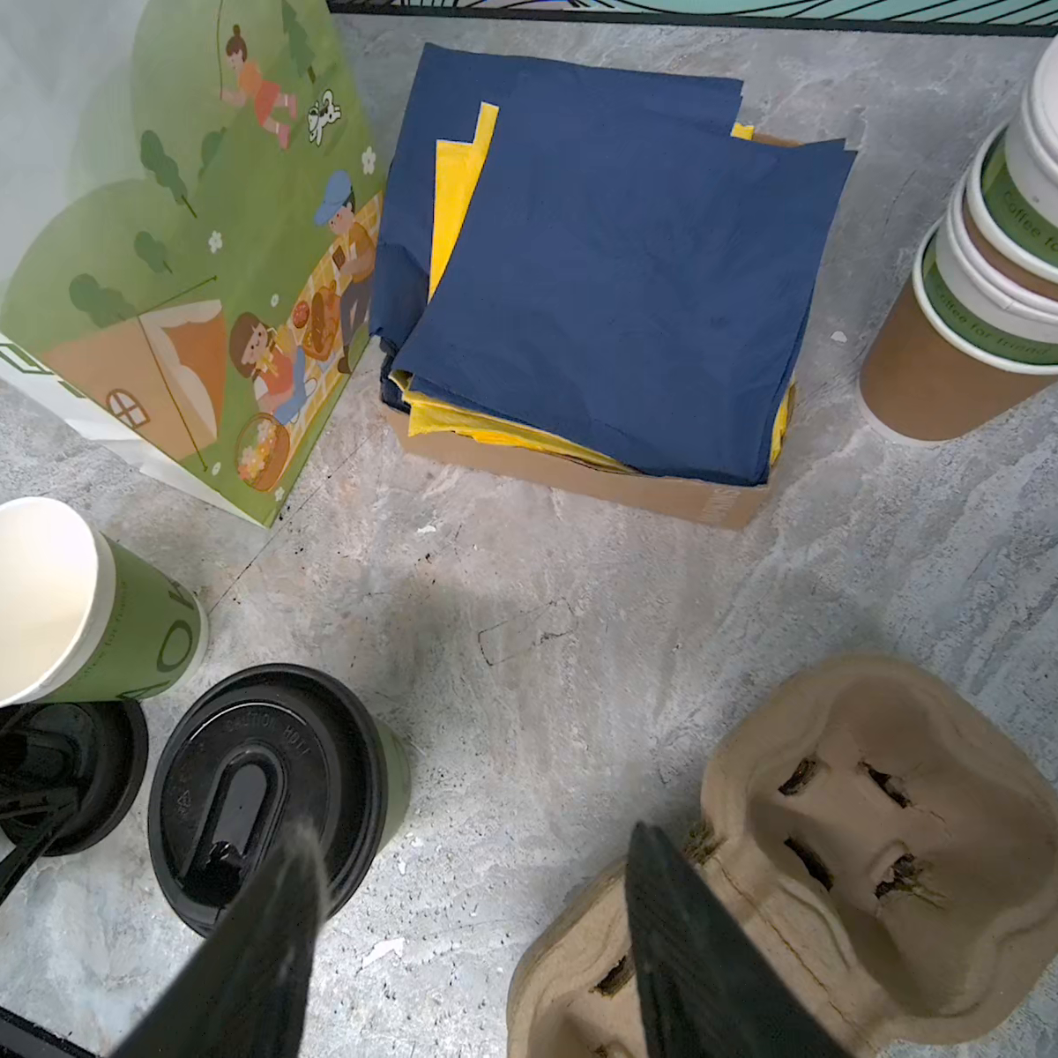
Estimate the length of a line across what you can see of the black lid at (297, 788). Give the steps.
Real size ≈ 8.2 cm
Opposite edges: (148, 814), (386, 774)
Apparent size = sqrt((386 - 148)^2 + (814 - 774)^2) = 241 px
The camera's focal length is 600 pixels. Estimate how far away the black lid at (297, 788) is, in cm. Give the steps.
Distance from the camera = focal length * real size / apparent size = 600 * 8.2 / 241 = 20.4 cm
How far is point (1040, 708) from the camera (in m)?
0.285
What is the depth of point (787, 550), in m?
0.325
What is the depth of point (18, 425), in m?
0.431
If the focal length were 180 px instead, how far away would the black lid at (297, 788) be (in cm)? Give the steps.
Distance from the camera = focal length * real size / apparent size = 180 * 8.2 / 241 = 6.1 cm
